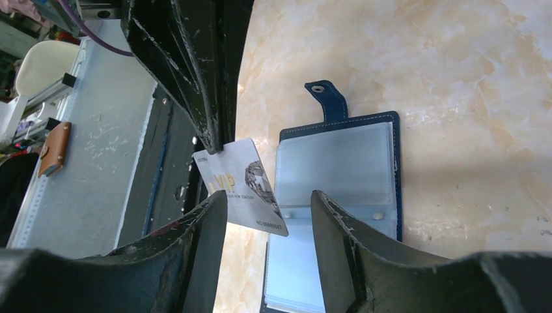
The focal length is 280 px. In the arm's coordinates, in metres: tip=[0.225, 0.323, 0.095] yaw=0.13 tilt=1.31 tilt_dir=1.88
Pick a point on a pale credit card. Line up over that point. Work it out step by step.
Pale credit card: pixel (230, 169)
Where the gripper would land: (268, 197)
Gap right in the picture ≈ -0.020 m
Gap up in the picture ≈ 0.017 m
Picture right, in the arm's axes = (cos(yaw), sin(yaw)) = (cos(0.13), sin(0.13)) = (0.992, 0.130)
Picture up, in the arm's axes = (-sin(yaw), cos(yaw)) = (-0.130, 0.992)
Move = gap right × picture right + gap up × picture up = -0.020 × (0.992, 0.130) + 0.017 × (-0.130, 0.992) = (-0.022, 0.014) m
Target = tip + move = (0.225, 0.323) + (-0.022, 0.014) = (0.203, 0.337) m
Length of the move = √((-0.022)² + 0.014²) = 0.026 m
Lined up before moving (within 0.02 m)? 0.026 ≥ 0.02, so no
